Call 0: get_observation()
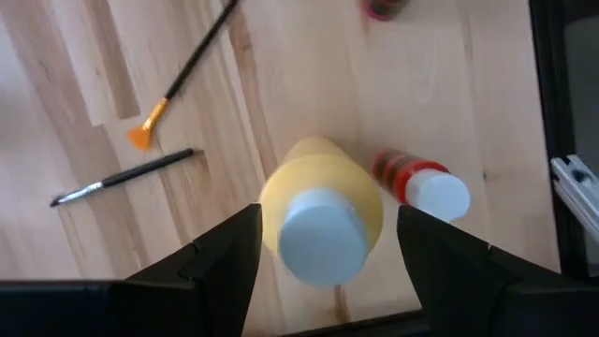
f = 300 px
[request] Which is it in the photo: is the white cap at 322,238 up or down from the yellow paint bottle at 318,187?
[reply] down
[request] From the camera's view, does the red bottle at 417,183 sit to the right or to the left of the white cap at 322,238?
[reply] right
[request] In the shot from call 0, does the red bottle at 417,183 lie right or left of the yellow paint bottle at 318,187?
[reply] right
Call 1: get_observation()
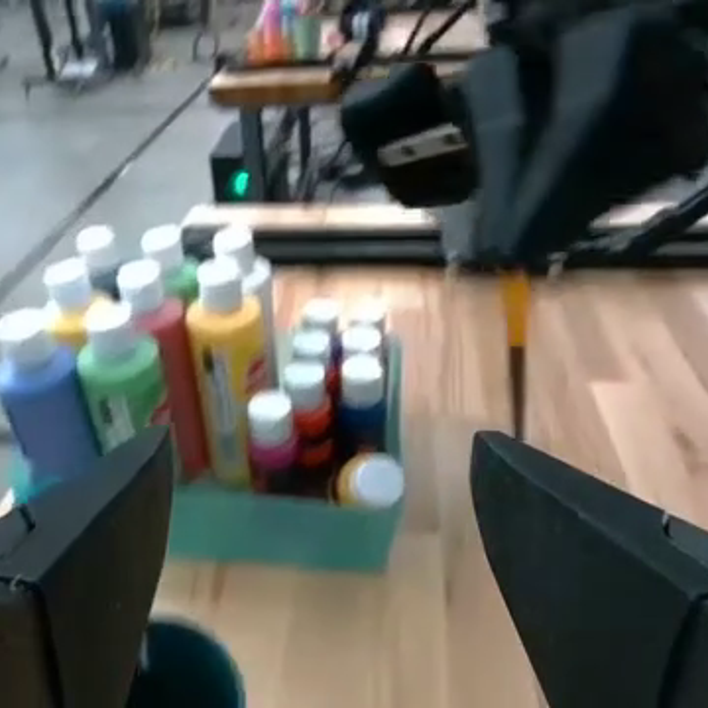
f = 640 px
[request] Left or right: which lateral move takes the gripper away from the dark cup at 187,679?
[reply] right
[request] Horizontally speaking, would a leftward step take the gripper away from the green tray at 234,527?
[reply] Nope.
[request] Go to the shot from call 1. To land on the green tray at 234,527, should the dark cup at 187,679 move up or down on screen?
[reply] up
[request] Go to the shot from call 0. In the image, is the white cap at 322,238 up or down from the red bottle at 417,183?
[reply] down
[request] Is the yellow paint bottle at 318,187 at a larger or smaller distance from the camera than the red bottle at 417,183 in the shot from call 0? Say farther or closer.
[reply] closer
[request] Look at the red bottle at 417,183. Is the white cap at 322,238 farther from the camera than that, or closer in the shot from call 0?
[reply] closer
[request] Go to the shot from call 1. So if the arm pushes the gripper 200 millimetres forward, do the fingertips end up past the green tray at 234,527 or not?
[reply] Nope.
